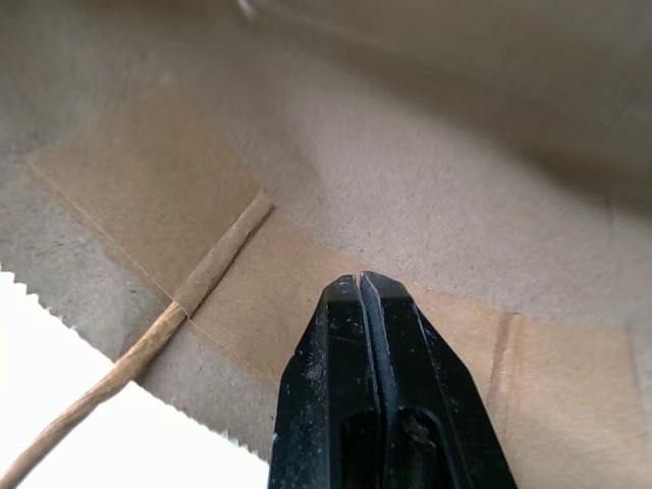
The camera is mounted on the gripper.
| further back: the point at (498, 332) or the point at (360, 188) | The point at (360, 188). |
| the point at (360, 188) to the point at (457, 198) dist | 3.5 centimetres. |
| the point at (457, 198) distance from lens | 14.1 centimetres. |
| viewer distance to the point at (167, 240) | 11.3 centimetres. |
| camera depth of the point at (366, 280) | 8.7 centimetres. |
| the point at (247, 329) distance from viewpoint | 10.7 centimetres. |
